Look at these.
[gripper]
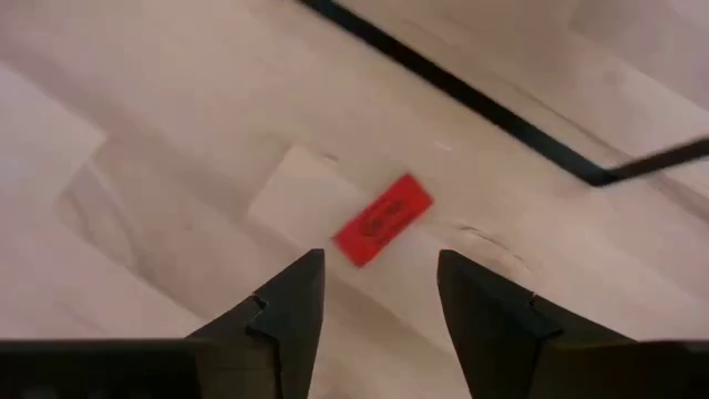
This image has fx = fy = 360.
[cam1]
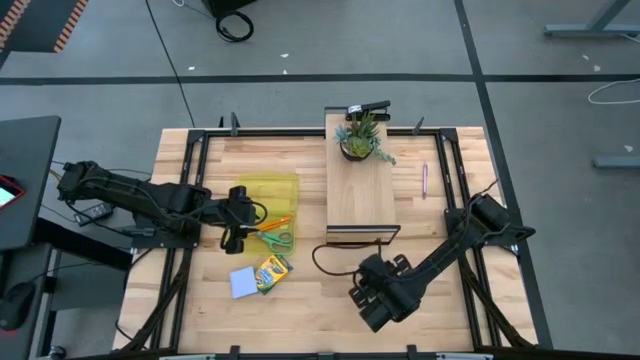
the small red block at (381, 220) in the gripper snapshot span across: 2 centimetres.
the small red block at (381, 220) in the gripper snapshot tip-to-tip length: 5 centimetres.
